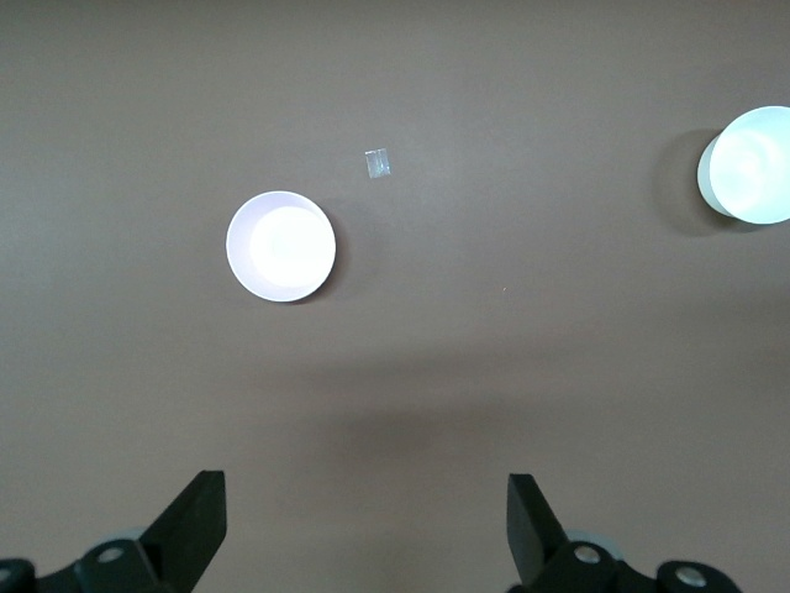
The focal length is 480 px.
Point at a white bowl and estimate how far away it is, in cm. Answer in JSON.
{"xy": [747, 164], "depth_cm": 52.0}
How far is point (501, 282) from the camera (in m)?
0.551
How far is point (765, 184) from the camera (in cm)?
52.2
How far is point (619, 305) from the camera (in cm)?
54.9
